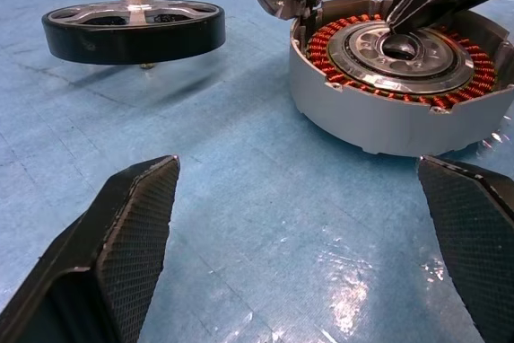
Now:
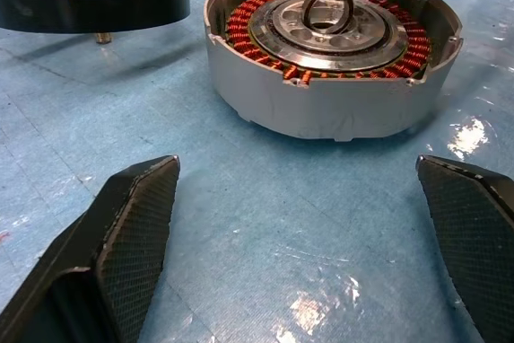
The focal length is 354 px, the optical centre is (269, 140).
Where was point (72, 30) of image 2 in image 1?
[127, 61]
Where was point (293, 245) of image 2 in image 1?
[335, 251]
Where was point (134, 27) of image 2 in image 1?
[181, 56]
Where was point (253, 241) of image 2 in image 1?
[299, 249]
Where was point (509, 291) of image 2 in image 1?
on the gripper
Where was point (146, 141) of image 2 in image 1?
[196, 160]
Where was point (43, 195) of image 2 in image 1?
hidden
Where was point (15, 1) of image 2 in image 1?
[81, 38]
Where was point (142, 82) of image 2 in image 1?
[186, 104]
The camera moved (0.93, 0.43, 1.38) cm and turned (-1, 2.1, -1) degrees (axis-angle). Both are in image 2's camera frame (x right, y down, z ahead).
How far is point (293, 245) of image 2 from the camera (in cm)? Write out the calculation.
In image 1: (335, 251)
Lens distortion: small
With the camera's turn undone = (335, 251) rotated by (1, -2.1, 1) degrees = (319, 245)
Parallax in x = 319 - 293 = 26 px
Pixels from centre = 319 - 269 = 50 px
Depth = (focal length × move right - pixels from centre × move ahead) / parallax = (354 × 0.93 - 50 × 1.38) / 26 = (329.22 - 69) / 26 = 260.22 / 26 = 10.0 cm
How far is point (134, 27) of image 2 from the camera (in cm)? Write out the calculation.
In image 1: (181, 56)
Lens distortion: small
With the camera's turn undone = (181, 56) rotated by (1, -2.1, 1) degrees = (168, 47)
Parallax in x = 168 - 134 = 34 px
Pixels from centre = 168 - 269 = -101 px
Depth = (focal length × move right - pixels from centre × move ahead) / parallax = (354 × 0.93 - (-101) × 1.38) / 34 = (329.22 - (-139.38)) / 34 = 468.6 / 34 = 13.8 cm
